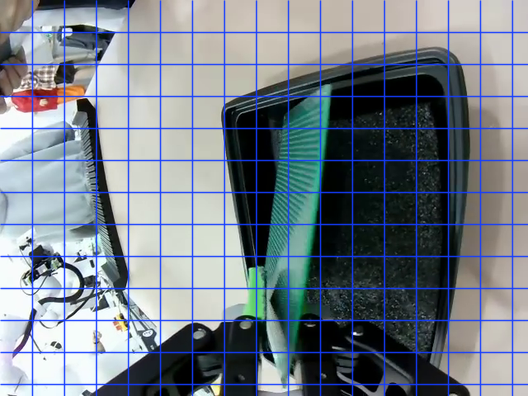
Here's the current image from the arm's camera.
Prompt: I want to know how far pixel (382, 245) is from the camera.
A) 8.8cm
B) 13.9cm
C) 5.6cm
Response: B

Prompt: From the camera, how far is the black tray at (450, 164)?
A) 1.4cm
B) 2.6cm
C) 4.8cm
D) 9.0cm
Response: D

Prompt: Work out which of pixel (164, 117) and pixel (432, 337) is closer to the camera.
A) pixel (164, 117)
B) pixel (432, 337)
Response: B

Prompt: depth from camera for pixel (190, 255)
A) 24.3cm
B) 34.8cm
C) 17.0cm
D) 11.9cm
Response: B

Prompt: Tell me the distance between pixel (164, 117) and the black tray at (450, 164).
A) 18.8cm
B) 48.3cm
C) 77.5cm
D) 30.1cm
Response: D

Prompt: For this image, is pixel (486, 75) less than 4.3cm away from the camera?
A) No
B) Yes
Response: A

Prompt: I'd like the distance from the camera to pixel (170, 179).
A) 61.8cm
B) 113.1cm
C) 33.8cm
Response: C

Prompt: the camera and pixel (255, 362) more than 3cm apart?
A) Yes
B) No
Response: A

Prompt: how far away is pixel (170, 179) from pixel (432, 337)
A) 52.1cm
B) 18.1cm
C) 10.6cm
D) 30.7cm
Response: D

